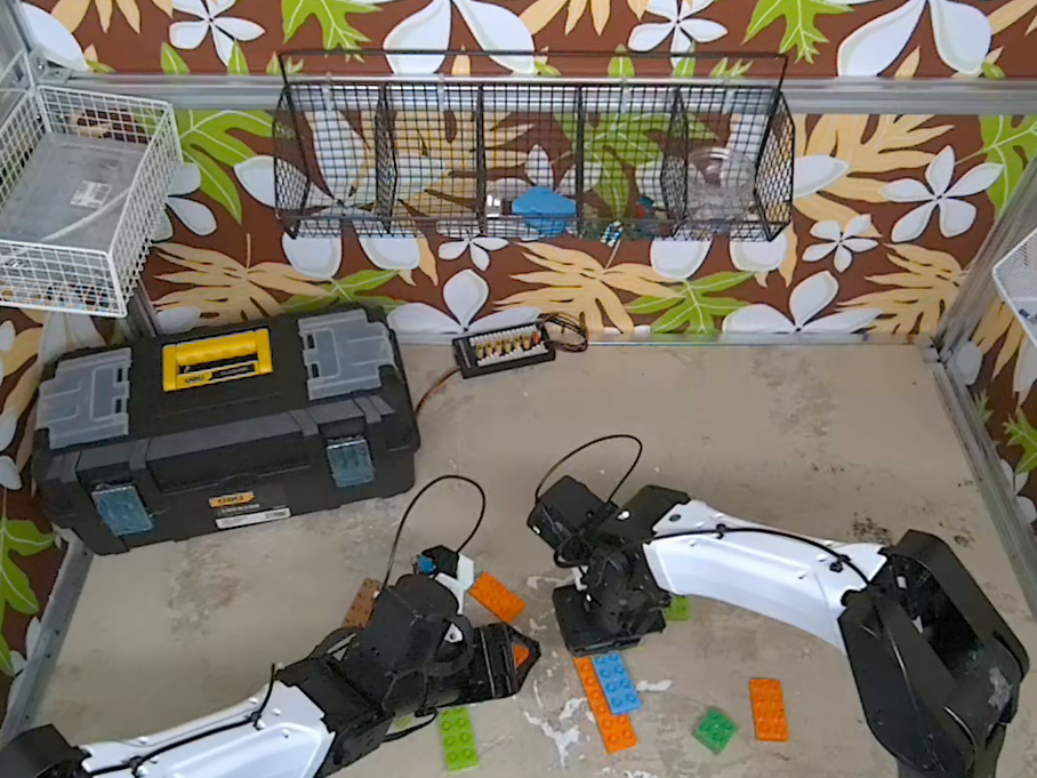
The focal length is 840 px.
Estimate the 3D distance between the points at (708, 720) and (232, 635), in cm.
53.2
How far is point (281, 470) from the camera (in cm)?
94.5
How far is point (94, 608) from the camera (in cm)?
98.2
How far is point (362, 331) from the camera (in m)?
1.00
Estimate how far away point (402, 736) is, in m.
0.75
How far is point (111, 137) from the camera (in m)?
0.96
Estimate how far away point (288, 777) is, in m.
0.59
